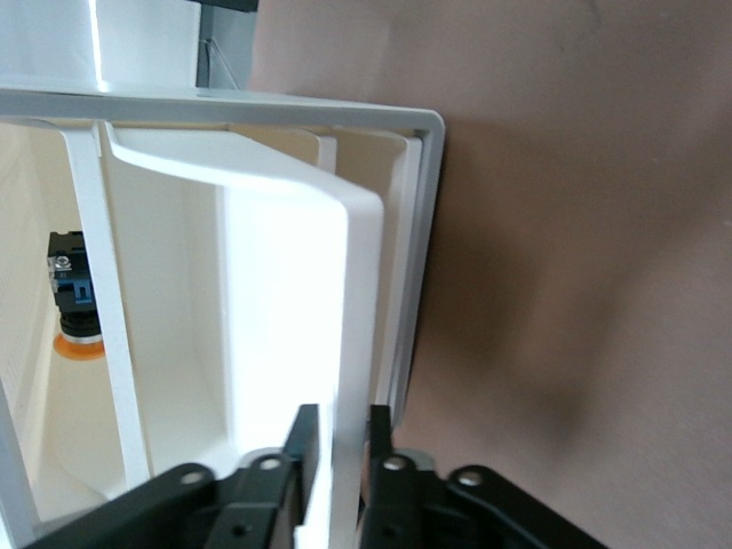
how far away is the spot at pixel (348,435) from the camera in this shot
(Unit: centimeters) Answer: I'd say 15.0 cm.
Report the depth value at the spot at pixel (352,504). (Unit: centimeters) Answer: Roughly 16.4 cm.
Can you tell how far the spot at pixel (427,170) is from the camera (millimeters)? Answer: Somewhere near 317 mm.
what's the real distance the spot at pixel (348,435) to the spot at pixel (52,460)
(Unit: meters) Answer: Roughly 0.275 m.
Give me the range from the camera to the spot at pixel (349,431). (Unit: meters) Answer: About 0.150 m.
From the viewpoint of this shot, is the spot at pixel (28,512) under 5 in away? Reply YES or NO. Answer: NO
